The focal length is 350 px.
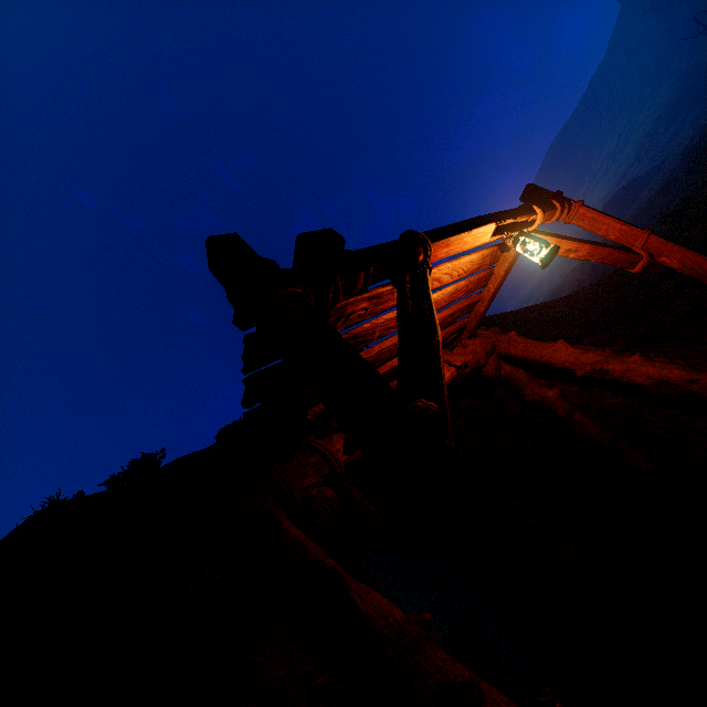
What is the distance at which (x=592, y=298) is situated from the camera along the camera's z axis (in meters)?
8.65

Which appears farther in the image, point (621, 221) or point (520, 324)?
point (520, 324)

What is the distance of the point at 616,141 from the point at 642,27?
56.3 ft

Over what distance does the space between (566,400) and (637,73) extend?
90.9m

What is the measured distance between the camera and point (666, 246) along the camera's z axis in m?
4.27

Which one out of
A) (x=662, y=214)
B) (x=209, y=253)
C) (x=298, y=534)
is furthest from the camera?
(x=662, y=214)

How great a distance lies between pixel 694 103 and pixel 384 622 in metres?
67.0

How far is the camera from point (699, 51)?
149ft

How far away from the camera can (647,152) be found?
49094 millimetres

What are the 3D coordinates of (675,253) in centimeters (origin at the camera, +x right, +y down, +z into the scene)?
(387, -120, 425)

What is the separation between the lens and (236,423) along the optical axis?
842 cm

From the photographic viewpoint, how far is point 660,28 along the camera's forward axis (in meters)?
55.9

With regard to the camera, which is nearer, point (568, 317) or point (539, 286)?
point (568, 317)

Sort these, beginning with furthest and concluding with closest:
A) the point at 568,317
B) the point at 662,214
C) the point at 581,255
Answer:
the point at 662,214
the point at 568,317
the point at 581,255

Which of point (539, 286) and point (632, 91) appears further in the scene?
point (632, 91)

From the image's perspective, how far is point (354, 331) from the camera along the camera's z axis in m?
3.31

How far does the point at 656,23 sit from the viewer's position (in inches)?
2218

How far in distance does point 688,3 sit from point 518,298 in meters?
47.5

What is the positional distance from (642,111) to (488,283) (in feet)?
273

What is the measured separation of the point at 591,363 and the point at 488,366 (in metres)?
1.41

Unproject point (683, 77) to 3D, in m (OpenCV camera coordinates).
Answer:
(44.69, -37.35, 47.91)

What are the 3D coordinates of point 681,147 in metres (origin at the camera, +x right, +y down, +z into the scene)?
(33.88, -21.31, 36.56)

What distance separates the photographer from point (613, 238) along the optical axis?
179 inches
